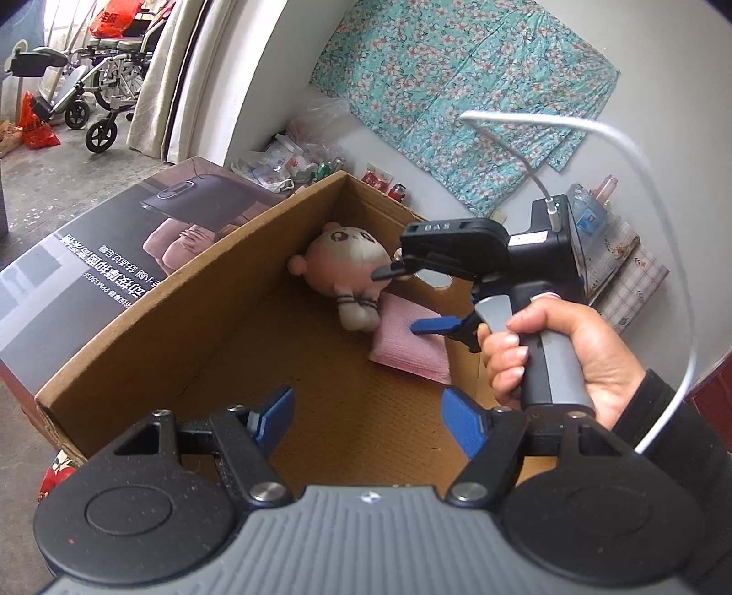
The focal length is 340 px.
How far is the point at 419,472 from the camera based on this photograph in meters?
0.278

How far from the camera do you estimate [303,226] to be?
0.329 m

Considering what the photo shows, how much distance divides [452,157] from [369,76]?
1.993ft

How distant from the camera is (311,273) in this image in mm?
354

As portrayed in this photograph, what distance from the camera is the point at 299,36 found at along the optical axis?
3.900 ft

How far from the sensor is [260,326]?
31.3 centimetres

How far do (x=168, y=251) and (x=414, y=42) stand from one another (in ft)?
5.360

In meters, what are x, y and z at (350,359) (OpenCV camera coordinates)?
(-0.020, 0.043, 0.336)

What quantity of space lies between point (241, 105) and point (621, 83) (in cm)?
187.4

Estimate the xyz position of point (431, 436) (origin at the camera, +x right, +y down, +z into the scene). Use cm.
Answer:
(5.8, 11.5, 31.1)

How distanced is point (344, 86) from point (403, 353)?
174.0cm

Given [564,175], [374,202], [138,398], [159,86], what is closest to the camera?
[138,398]

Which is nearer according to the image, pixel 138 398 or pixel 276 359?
pixel 138 398

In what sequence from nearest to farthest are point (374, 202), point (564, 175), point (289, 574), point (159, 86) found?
point (289, 574)
point (374, 202)
point (159, 86)
point (564, 175)

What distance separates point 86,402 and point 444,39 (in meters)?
1.867

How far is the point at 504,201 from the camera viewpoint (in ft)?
5.400

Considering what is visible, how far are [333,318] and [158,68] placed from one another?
1594 mm

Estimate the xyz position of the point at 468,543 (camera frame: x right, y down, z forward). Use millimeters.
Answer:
(16, 37, 46)

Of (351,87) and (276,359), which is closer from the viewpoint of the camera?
(276,359)

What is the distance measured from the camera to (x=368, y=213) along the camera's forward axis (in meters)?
0.390

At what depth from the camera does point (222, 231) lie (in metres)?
0.464

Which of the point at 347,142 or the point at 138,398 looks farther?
the point at 347,142

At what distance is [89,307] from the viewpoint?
282 mm
